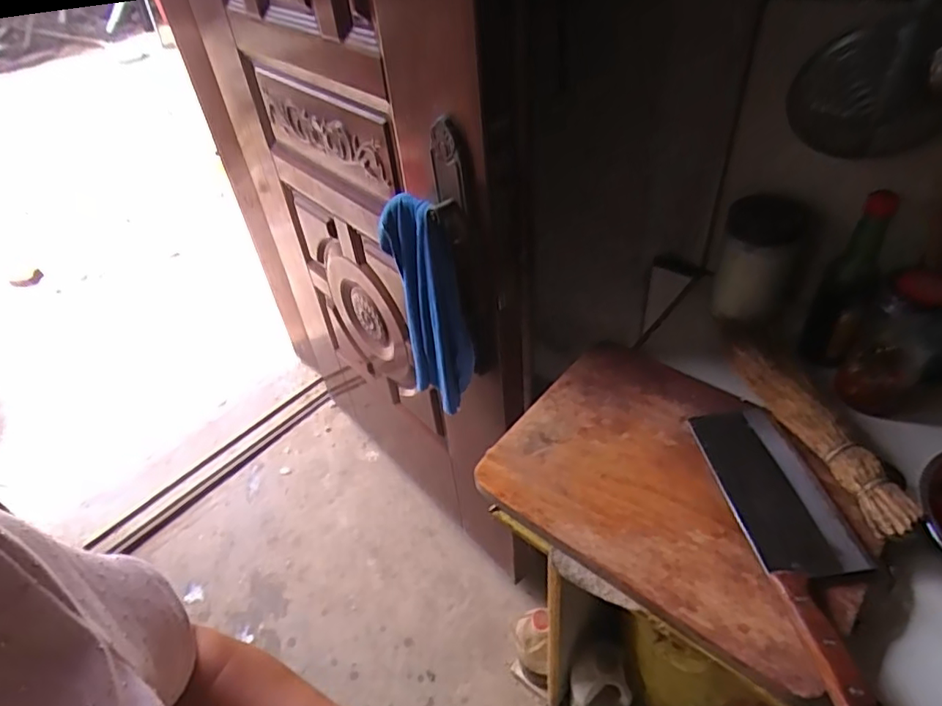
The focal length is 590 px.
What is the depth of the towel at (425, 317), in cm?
90.1
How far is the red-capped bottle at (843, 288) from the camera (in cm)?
76.6
